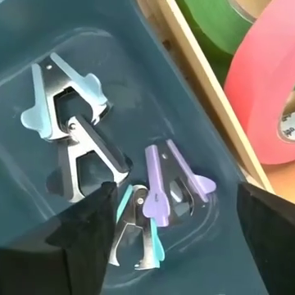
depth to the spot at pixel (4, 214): 16 cm.
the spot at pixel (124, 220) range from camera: 18 cm.
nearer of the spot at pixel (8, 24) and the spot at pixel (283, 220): The spot at pixel (283, 220).
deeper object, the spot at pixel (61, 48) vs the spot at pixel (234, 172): The spot at pixel (61, 48).
